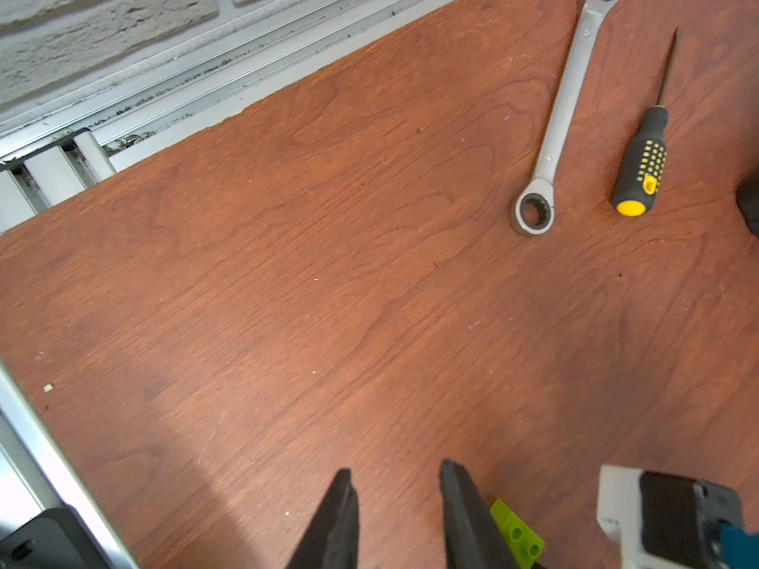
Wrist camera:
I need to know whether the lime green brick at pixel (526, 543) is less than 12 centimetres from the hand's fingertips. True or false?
false
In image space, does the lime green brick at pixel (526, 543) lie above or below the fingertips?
below
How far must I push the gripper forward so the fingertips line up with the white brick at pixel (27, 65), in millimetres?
192 millimetres
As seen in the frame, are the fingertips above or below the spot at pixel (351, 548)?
above
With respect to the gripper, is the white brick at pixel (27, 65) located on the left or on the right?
left
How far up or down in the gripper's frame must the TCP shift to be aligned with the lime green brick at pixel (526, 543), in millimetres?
175 millimetres down
